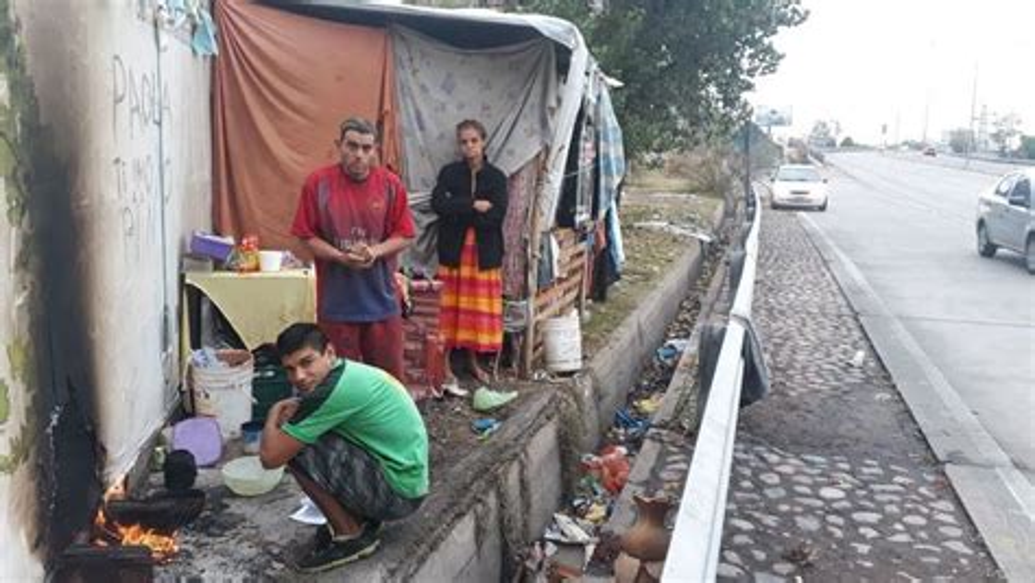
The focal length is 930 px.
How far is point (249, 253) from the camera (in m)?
5.77
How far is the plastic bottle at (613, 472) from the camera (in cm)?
603.1
